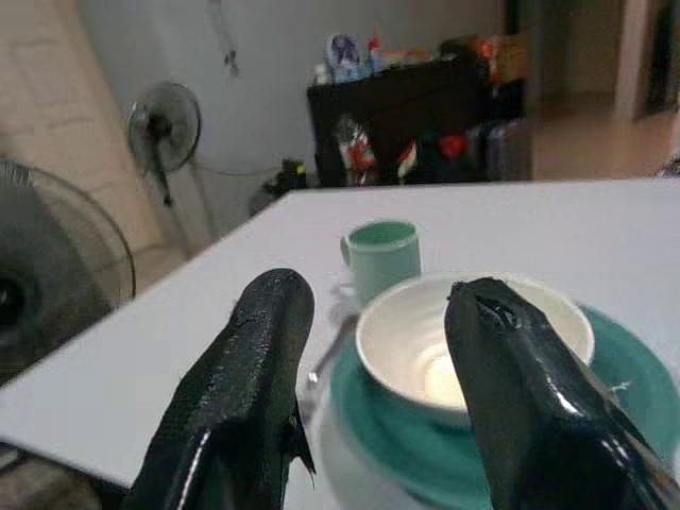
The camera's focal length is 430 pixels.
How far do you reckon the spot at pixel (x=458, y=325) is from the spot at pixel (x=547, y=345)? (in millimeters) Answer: 23 mm or so.
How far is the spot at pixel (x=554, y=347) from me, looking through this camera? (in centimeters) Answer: 6.6 cm from the camera.
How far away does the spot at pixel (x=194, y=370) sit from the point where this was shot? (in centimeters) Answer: Around 6.9 cm.
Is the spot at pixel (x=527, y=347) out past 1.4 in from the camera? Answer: Yes.
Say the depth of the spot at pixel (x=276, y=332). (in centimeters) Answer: 7.1 cm, roughly.
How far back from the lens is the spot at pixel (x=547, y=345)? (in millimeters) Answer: 66 mm, roughly.
